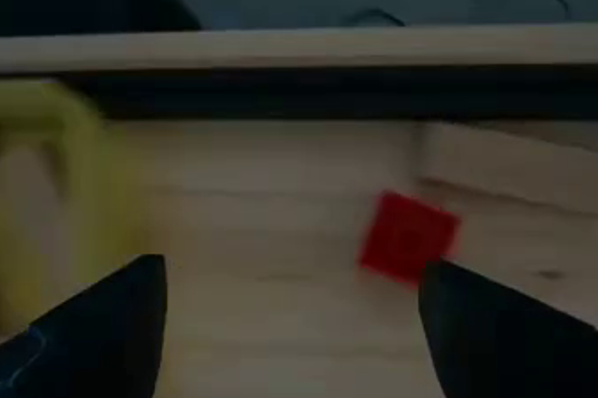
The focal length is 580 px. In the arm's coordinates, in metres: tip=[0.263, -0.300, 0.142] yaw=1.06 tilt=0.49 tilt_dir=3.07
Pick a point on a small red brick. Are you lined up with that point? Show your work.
Small red brick: at (408, 233)
Spot straight below the gripper: (344, 247)
Offset right in the picture ~ 0.026 m
Offset up in the picture ~ 0.007 m
Picture right, in the arm's axes = (cos(yaw), sin(yaw)) = (cos(1.06), sin(1.06)) = (0.489, 0.872)
Picture up, in the arm's axes = (-sin(yaw), cos(yaw)) = (-0.872, 0.489)
Move = offset right * picture right + offset up * picture up = 0.026 * (0.489, 0.872) + 0.007 * (-0.872, 0.489) = (0.007, 0.026) m
Target = tip + move = (0.263, -0.300) + (0.007, 0.026) = (0.270, -0.274) m
Distance to move = sqrt(0.007**2 + 0.026**2) = 0.027 m
Lined up (within 0.02 m)? 0.027 >= 0.02, so no
